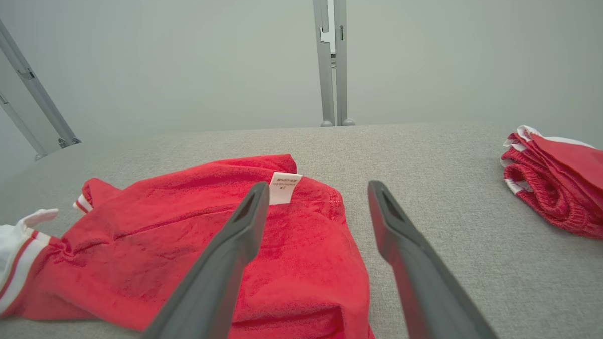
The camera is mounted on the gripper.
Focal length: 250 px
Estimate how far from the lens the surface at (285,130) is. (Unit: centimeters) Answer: 48
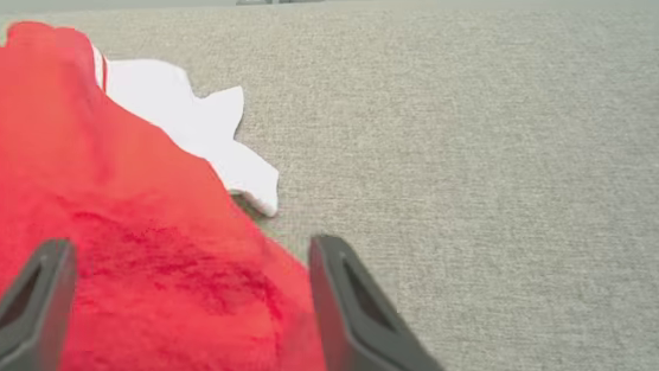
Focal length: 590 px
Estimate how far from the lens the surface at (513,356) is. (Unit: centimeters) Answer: 22
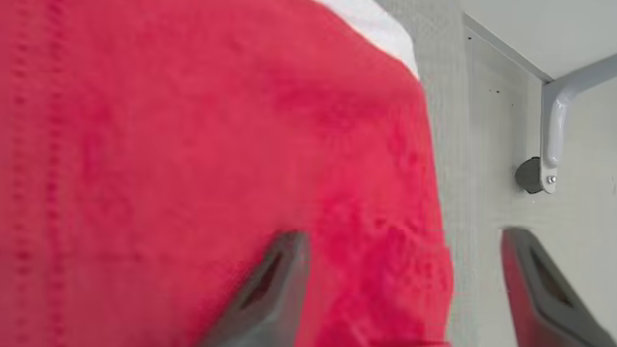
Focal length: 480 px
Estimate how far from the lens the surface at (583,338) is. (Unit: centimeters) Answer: 7
